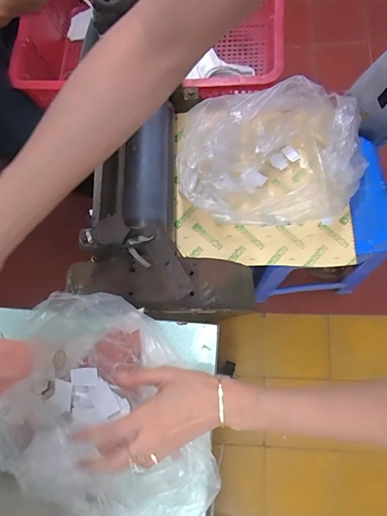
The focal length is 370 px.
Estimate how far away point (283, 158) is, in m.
0.668
